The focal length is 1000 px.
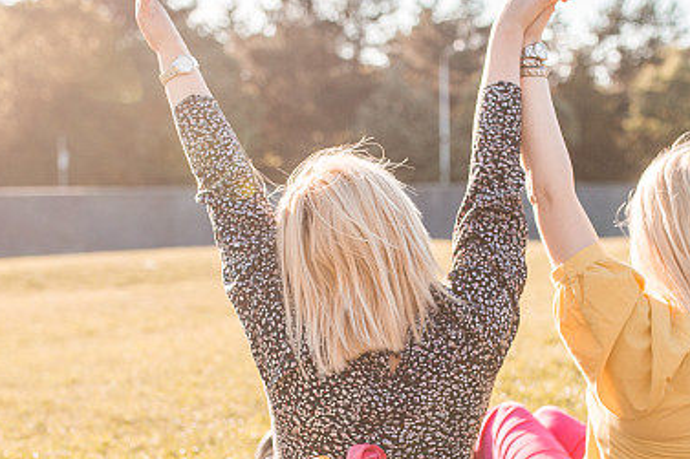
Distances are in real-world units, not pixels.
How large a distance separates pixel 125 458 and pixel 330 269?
290cm

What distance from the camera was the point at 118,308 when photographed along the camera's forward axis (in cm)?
1172

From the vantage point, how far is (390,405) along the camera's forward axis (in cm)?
252

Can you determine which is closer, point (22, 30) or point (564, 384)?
point (564, 384)

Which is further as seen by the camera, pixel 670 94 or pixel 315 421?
pixel 670 94

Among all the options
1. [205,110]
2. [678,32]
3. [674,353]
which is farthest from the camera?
[678,32]

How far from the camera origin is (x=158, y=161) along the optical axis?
4053 cm

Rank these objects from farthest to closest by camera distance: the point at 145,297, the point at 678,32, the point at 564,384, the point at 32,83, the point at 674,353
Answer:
the point at 678,32 > the point at 32,83 > the point at 145,297 > the point at 564,384 > the point at 674,353

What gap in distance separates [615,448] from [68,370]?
19.4 ft

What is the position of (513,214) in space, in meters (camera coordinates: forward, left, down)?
(2.58, -0.44, -0.04)

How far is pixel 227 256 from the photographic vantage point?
2681mm

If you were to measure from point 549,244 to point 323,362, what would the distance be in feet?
2.15

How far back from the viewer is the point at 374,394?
99.0 inches

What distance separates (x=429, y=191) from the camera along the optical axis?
96.4ft

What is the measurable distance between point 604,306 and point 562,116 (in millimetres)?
38122

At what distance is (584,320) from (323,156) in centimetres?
85

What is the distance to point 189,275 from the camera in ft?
49.5

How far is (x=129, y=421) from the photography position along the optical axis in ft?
19.3

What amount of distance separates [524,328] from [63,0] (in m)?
34.5

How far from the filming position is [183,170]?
41171 millimetres

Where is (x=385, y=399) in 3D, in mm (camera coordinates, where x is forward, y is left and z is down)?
(2519, -103, 435)

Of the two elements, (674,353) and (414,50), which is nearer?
(674,353)

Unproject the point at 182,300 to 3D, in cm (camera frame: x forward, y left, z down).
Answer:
(1213, 196, 87)
